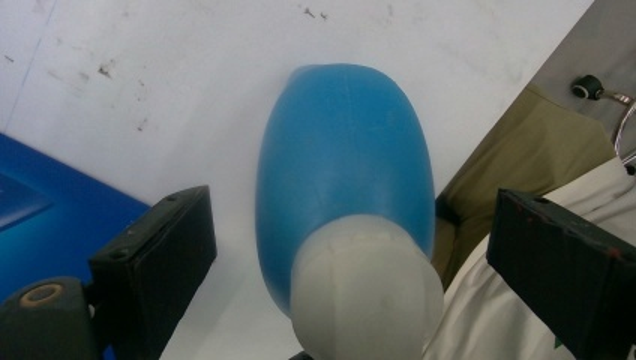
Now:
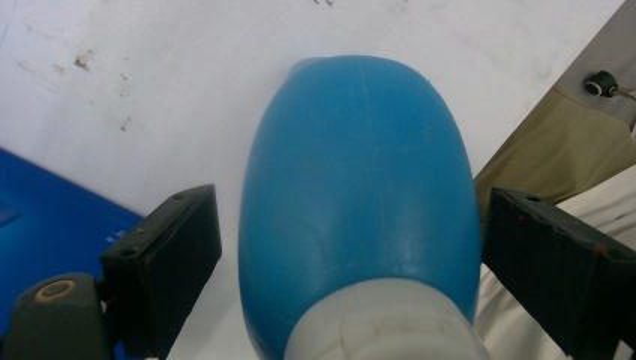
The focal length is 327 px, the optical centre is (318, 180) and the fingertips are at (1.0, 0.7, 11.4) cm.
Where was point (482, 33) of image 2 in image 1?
[459, 42]
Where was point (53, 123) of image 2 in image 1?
[78, 125]
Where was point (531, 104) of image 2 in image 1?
[506, 104]
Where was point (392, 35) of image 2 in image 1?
[380, 44]
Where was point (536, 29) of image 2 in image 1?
[507, 37]
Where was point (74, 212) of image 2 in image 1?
[97, 204]
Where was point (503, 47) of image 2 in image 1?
[478, 53]
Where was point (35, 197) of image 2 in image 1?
[64, 190]
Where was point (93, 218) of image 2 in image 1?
[114, 209]
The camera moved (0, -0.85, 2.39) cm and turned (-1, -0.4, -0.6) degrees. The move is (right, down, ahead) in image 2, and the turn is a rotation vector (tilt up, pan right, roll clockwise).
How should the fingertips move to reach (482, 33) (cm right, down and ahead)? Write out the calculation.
Match in image 1: (459, 42)
Lens distortion: small
Corrected for the turn = (459, 42) rotated by (1, 0.4, 0.6) degrees = (464, 36)
Disparity in x = 464 - 482 = -18 px
Pixels from centre = 464 - 318 = 146 px
Depth = (focal length * move right - pixels from centre * move ahead) / disparity = (327 * 0 - 146 * 2.39) / (-18) = (0 - 348.94) / (-18) = -348.94 / (-18) = 19.4 cm
Right of the camera = (x - centre x) * depth / focal length = (482 - 318) * 19.4 / 327 = 9.7 cm
Down from the camera = (y - centre y) * depth / focal length = (33 - 180) * 19.4 / 327 = -8.7 cm
From the fingertips = (right, down, depth) - fingertips = (9.7, -8.7, 19.4) - (1.0, 0.7, 11.4) = (8.7, -9.4, 8.0) cm
If I closed now, would that point be between the fingertips? no
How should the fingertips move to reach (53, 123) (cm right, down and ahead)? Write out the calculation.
Match in image 1: (78, 125)
Lens distortion: small
Corrected for the turn = (78, 125) rotated by (1, 0.4, 0.6) degrees = (81, 117)
Disparity in x = 81 - 53 = 28 px
Pixels from centre = 81 - 318 = -237 px
Depth = (focal length * move right - pixels from centre * move ahead) / disparity = (327 * 0 - (-237) * 2.39) / 28 = (0 - (-566.43)) / 28 = 566.43 / 28 = 20.2 cm
Right of the camera ~ -16.6 cm
Down from the camera ~ -3.6 cm
From the fingertips = (right, down, depth) - fingertips = (-16.6, -3.6, 20.2) - (1.0, 0.7, 11.4) = (-17.6, -4.3, 8.8) cm
If I closed now, would that point be between the fingertips? no
